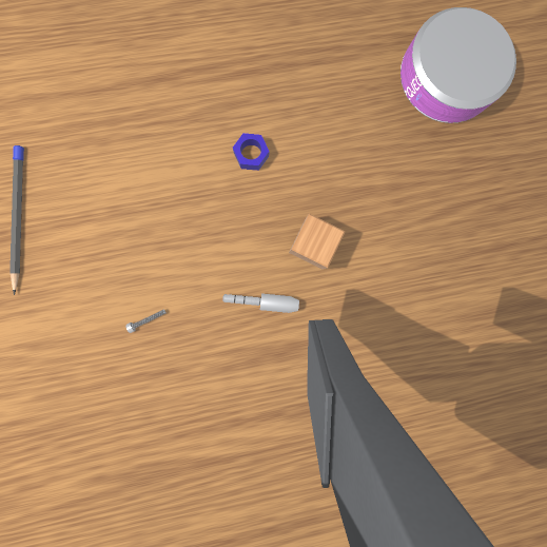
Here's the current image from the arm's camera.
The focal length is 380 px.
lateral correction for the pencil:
left by 0.17 meters
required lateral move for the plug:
right
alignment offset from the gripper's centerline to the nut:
right by 0.02 meters, then up by 0.06 meters
